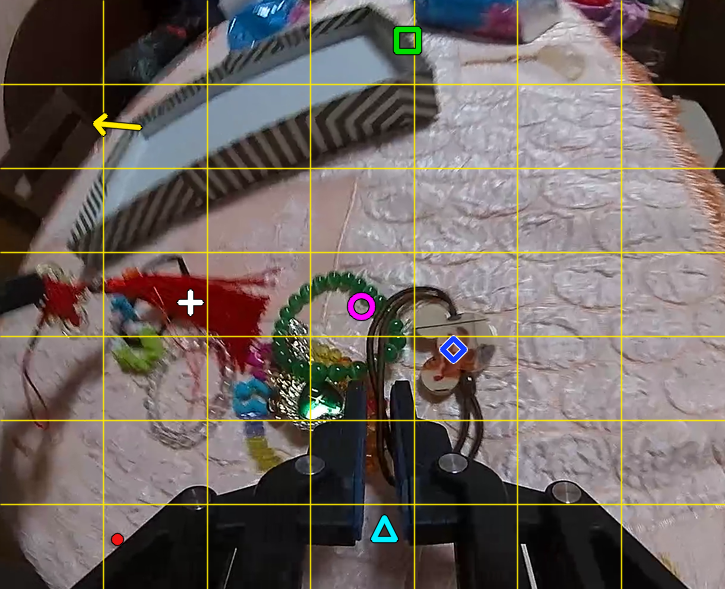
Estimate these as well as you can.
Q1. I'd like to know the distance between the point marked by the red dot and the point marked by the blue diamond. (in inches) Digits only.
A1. 8

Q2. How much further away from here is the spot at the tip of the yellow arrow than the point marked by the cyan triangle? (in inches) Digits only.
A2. 27

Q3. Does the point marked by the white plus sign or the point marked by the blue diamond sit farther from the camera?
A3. point marked by the white plus sign

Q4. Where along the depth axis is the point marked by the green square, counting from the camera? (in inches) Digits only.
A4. 9

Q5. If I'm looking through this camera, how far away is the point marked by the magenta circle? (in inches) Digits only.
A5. 7

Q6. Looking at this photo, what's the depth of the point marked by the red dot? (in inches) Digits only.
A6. 5

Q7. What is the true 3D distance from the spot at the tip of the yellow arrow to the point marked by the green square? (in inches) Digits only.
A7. 42

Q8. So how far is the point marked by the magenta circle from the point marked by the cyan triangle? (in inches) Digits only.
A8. 4

